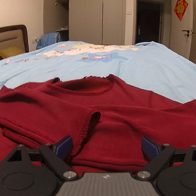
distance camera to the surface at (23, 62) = 79 cm
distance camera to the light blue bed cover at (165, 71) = 39 cm
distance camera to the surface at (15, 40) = 163 cm
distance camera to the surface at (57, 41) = 246 cm
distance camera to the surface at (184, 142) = 11 cm
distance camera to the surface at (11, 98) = 24 cm
